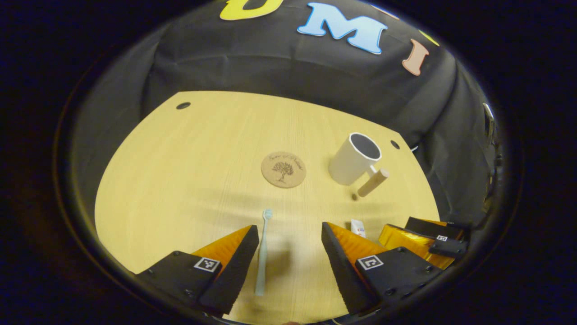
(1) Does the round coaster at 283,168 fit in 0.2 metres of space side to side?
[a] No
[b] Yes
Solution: b
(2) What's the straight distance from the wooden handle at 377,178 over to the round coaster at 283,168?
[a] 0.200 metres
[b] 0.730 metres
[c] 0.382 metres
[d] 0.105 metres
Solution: a
